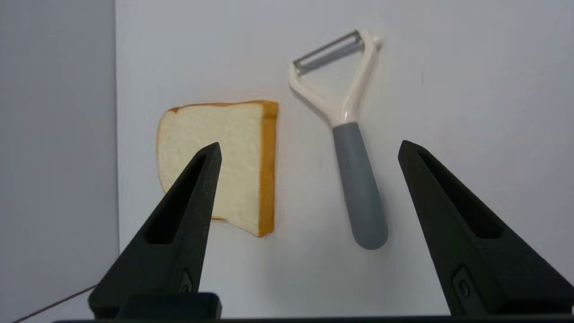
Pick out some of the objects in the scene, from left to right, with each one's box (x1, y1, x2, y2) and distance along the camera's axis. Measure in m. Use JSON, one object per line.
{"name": "bread slice", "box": [156, 101, 278, 237], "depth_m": 0.231}
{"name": "white and gray peeler", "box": [289, 30, 388, 249], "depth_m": 0.190}

